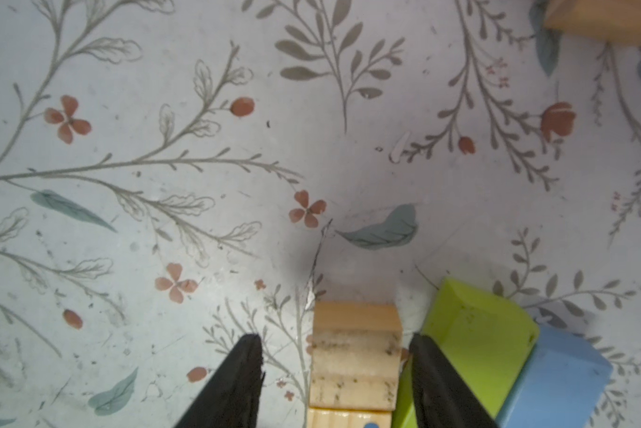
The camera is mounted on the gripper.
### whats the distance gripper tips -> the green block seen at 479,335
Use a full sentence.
The gap between the jaw tips and the green block seen at 479,335 is about 4.9 cm.

